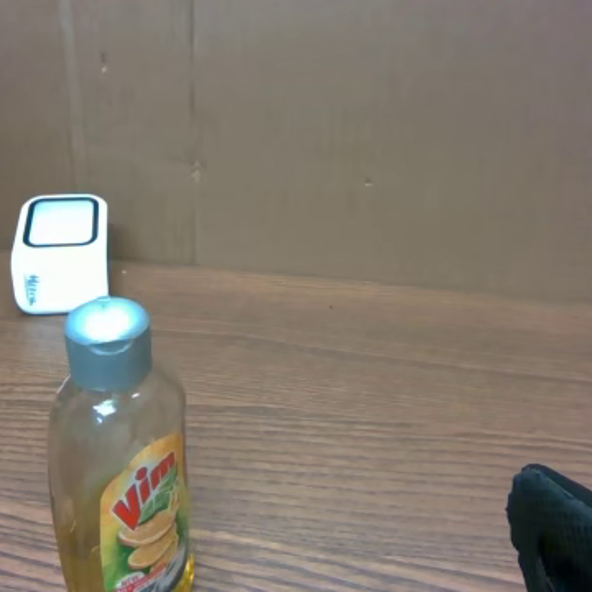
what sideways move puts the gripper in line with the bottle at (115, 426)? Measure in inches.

Estimate: 2.0 in left.

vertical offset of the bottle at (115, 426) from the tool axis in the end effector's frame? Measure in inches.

Shift 2.2 in down.

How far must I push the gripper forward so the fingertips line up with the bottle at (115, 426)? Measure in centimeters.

About 8.7 cm, forward only.

